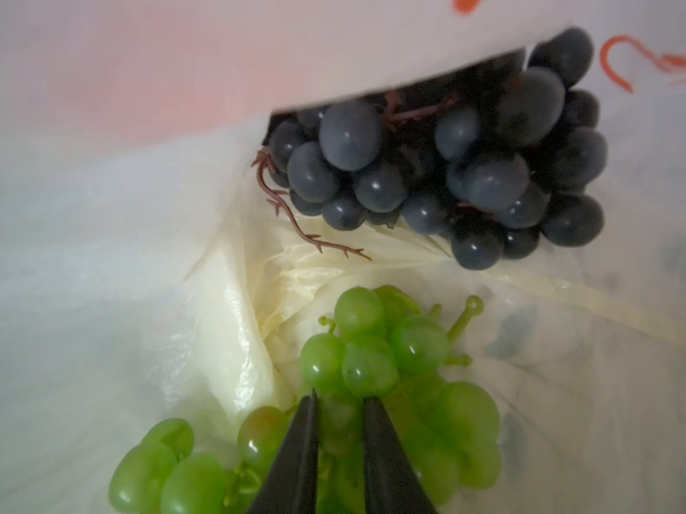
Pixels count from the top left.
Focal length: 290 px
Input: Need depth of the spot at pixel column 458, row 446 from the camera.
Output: Roughly 92 mm.
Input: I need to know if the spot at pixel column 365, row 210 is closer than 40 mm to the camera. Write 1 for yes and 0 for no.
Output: 0
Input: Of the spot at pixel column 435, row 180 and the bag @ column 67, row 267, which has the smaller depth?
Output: The spot at pixel column 435, row 180 is closest.
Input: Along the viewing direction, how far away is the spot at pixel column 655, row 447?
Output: The spot at pixel column 655, row 447 sits about 106 mm away.
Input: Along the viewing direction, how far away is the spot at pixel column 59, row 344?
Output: It's roughly 149 mm from the lens.
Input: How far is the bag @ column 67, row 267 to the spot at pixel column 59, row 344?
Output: They're about 39 mm apart.
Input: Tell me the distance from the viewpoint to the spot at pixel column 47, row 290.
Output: 157 mm from the camera.
